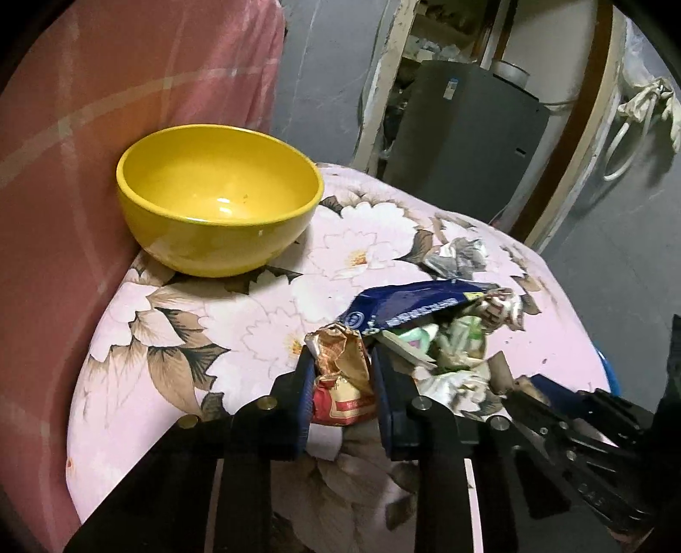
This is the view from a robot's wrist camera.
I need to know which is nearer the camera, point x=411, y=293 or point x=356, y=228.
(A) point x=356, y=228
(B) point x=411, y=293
(B)
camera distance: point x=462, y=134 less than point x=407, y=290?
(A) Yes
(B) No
(B)
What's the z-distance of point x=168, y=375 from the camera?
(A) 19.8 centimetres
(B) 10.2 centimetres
(B)
